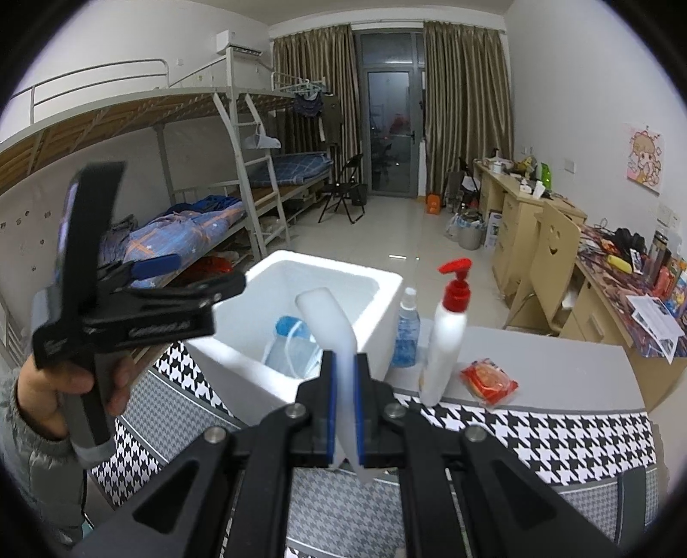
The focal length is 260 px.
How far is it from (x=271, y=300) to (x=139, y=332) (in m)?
0.220

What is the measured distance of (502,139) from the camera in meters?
2.557

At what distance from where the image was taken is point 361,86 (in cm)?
285.2

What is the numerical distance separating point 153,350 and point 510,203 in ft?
8.651

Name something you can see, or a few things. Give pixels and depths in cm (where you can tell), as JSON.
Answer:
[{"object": "small blue bottle", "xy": [406, 326], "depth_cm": 33.7}, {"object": "red-topped pump bottle", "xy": [451, 344], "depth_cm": 25.1}, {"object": "mask", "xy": [292, 339]}, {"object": "box", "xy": [326, 266], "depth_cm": 30.6}, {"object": "bent white foam strip", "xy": [326, 318], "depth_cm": 13.0}, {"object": "red packet", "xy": [490, 380], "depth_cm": 31.2}]

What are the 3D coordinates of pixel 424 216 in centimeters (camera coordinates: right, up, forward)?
(97.5, 93.1, 303.6)

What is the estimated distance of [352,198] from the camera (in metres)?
3.234

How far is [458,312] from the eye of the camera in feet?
0.817

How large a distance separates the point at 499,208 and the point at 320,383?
2.595 meters

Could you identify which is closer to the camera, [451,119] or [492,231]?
[492,231]

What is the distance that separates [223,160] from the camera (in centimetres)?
263.2

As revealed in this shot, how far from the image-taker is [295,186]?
9.049 feet

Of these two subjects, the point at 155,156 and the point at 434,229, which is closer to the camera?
the point at 155,156

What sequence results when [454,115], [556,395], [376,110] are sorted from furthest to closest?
[376,110], [454,115], [556,395]

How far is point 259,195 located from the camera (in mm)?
2439

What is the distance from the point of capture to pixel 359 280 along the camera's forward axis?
0.290 metres

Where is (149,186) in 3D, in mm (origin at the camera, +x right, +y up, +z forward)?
(-1792, 978, 1777)

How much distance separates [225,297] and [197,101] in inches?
84.01
